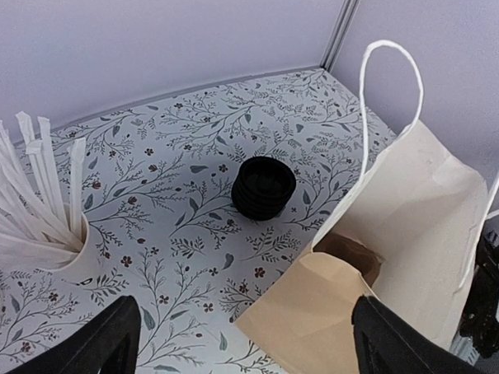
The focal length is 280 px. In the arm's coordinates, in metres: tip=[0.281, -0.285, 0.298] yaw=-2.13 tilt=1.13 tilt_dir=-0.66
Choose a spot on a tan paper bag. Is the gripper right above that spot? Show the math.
Tan paper bag: pixel (416, 209)
Going straight down, the gripper lands at: (201, 348)
Offset right in the picture ~ 0.230 m
Offset up in the picture ~ 0.132 m
Picture right, in the arm's axes = (cos(yaw), sin(yaw)) = (cos(-2.13), sin(-2.13)) = (-0.531, -0.848)
Picture up, in the arm's axes = (-sin(yaw), cos(yaw)) = (0.848, -0.531)
Move = offset right * picture right + offset up * picture up = 0.230 * (-0.531, -0.848) + 0.132 * (0.848, -0.531) = (-0.010, -0.265) m
New position = tip + move = (0.281, -0.285) + (-0.010, -0.265) = (0.271, -0.550) m
Distance to move = sqrt((-0.010)**2 + (-0.265)**2) = 0.265 m
Lined up (within 0.02 m)? 0.265 >= 0.02, so no
